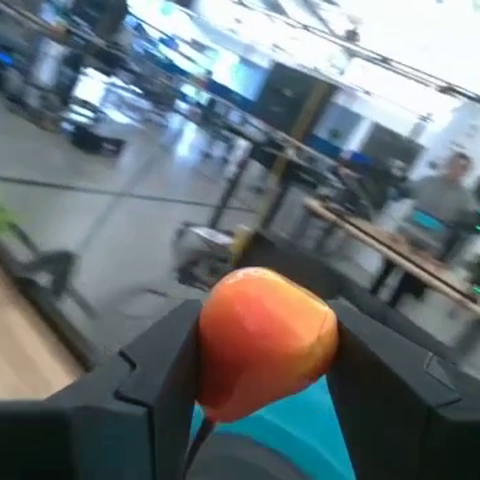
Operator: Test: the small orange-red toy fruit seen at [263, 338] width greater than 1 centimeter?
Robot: yes
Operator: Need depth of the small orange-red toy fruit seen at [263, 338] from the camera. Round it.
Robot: 8 centimeters
